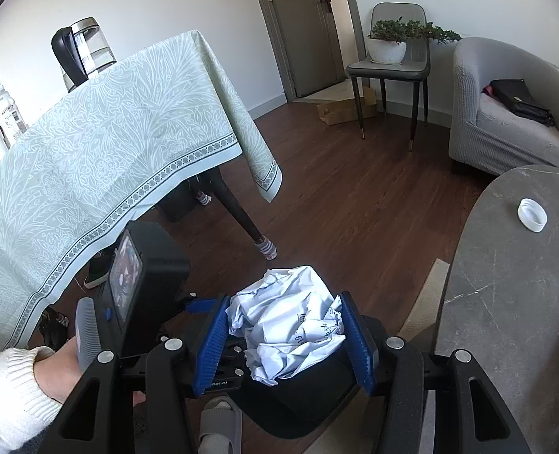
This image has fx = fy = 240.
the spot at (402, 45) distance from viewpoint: 84.0 cm
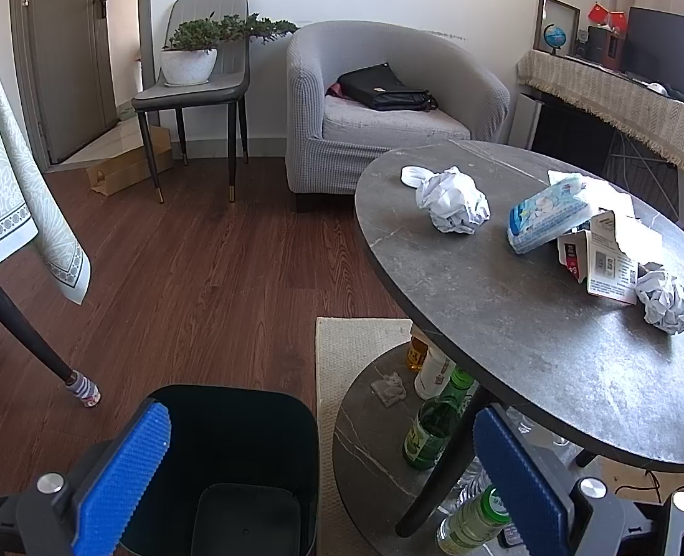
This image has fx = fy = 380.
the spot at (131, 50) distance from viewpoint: 226.1 cm
